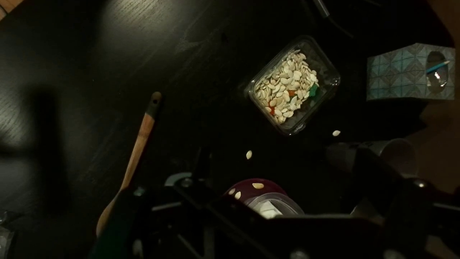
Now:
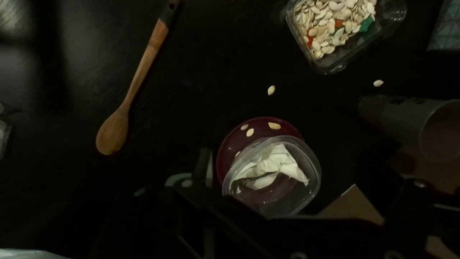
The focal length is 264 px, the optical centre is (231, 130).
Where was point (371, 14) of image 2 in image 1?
[314, 82]
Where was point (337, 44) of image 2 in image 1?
[294, 108]
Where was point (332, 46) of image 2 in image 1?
[291, 110]
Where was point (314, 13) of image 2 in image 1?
[271, 89]
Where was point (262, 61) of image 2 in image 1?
[237, 132]
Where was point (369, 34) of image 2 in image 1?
[318, 97]
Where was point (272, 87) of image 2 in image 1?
[249, 152]
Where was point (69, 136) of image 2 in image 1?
[70, 231]
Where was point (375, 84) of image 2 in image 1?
[334, 134]
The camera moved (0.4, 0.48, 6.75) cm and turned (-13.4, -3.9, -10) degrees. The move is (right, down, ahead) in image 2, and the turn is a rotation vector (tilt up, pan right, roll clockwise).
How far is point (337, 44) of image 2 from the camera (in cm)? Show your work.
Match in image 1: (294, 108)
Lens distortion: small
With the camera's turn undone = (294, 108) rotated by (13.4, 3.9, 10) degrees = (325, 57)
Disparity in y = 57 - 44 = 13 px
Pixels from centre = 57 - 130 = -73 px
Depth = (focal length * move down - pixels from centre * move ahead) / disparity = (264 * 0.48 - (-73) * 6.75) / 13 = (126.72 - (-492.75)) / 13 = 619.47 / 13 = 47.7 cm
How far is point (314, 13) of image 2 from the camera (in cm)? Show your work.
Match in image 1: (271, 89)
Lens distortion: small
With the camera's turn undone = (271, 89) rotated by (13.4, 3.9, 10) degrees = (306, 31)
Disparity in y = 31 - 13 = 18 px
Pixels from centre = 31 - 130 = -99 px
Depth = (focal length * move down - pixels from centre * move ahead) / disparity = (264 * 0.48 - (-99) * 6.75) / 18 = (126.72 - (-668.25)) / 18 = 794.97 / 18 = 44.2 cm
